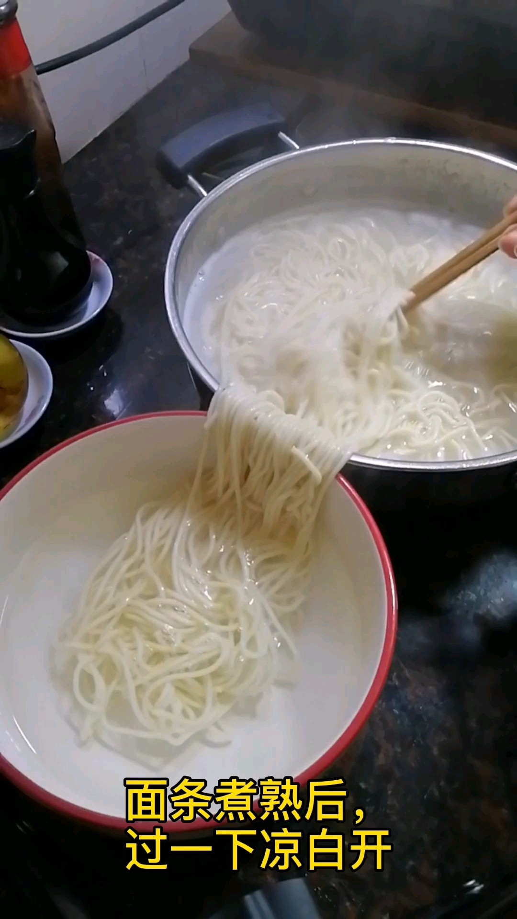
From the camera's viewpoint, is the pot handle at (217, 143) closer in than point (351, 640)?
No

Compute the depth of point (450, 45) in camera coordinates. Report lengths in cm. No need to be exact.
Looks like 85 centimetres.

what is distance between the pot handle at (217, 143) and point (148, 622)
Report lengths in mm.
They're about 347 millimetres apart.

